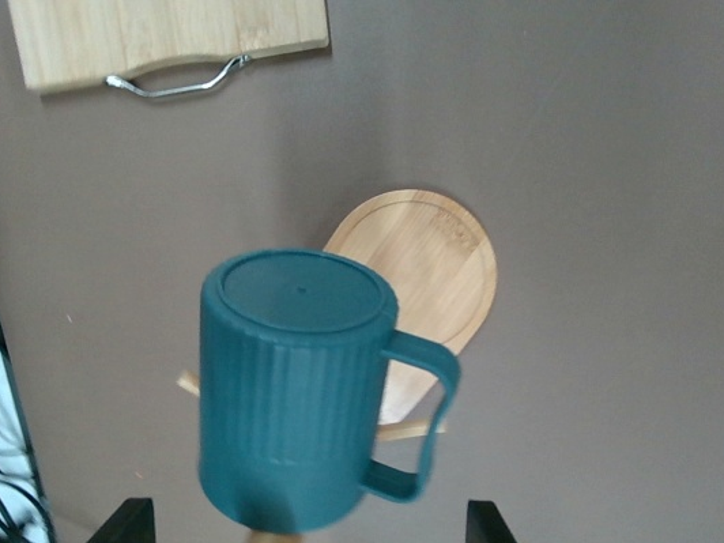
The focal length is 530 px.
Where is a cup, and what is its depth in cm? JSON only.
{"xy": [301, 339], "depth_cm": 17.6}
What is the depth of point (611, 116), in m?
0.392
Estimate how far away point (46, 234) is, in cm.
44.8
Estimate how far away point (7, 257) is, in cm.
45.4
